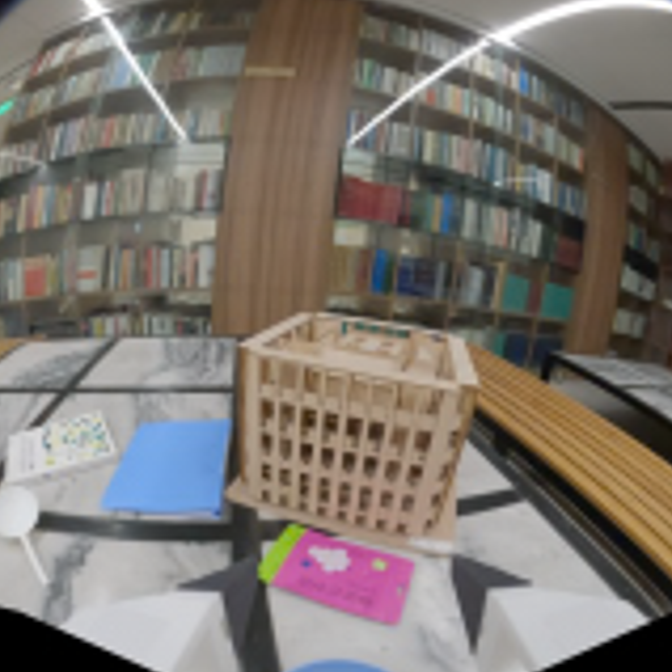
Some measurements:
Where along the depth axis is the marble table at pixel (137, 568), counting from the camera?
0.398 meters
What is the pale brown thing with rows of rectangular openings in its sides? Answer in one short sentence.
It looks like a wooden model of a building.
How far does the camera sit from pixel (572, 217)?
2.721 meters
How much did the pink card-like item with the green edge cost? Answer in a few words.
Can't tell from the photo.
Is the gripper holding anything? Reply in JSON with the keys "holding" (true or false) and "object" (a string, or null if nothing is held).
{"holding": false, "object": null}
